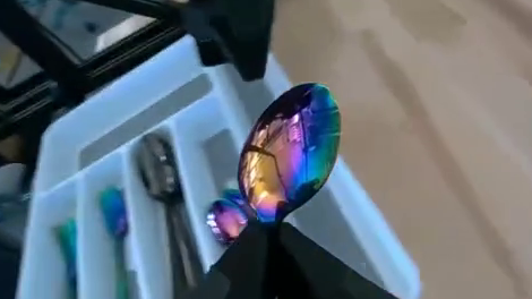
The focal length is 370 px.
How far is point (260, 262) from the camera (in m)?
0.077
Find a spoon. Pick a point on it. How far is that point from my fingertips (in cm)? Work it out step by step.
Where the fingertips would meet: pixel (273, 238), depth ~ 10.9 cm
Spoon: pixel (291, 152), depth ~ 10.0 cm
Forward = object depth - fingertip depth = 10.0 - 10.9 = -0.9 cm
Right of the fingertips ~ 0.4 cm
Down from the fingertips ~ -2.5 cm
Straight-line distance = sqrt(forward**2 + right**2 + down**2) = sqrt((-0.9)**2 + 0.4**2 + (-2.5)**2) = 2.7 cm
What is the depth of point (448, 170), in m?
0.268
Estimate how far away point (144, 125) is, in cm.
45.9
